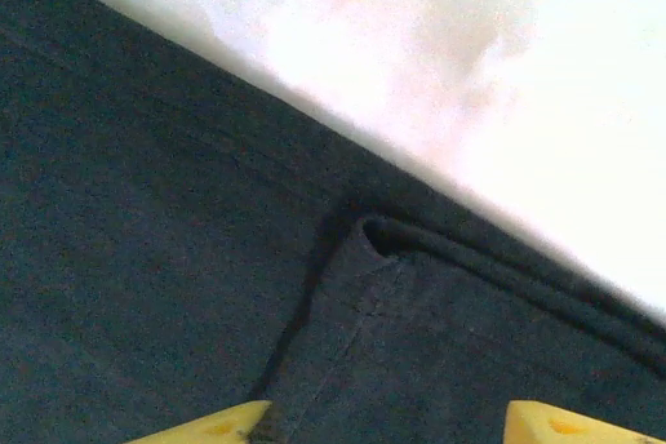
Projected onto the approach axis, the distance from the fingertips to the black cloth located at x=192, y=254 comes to 7.5 cm.
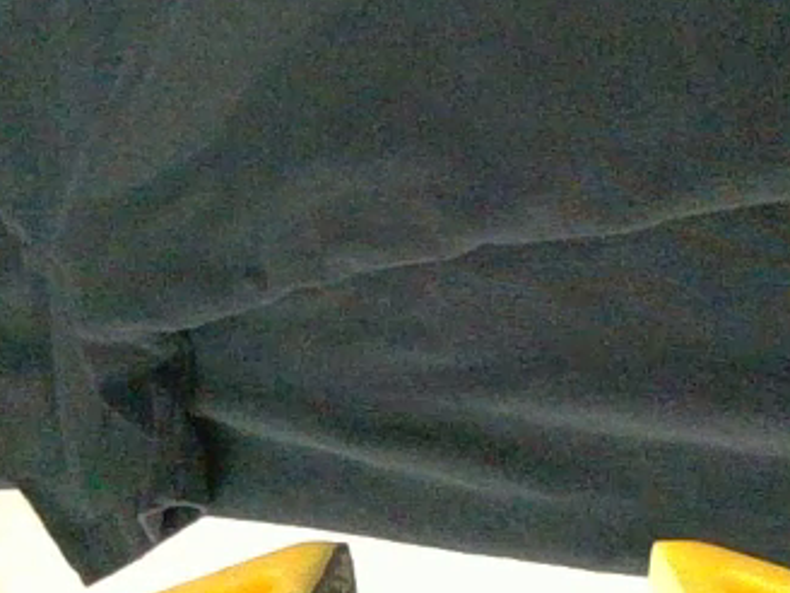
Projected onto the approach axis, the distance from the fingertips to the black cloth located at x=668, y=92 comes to 12.9 cm.
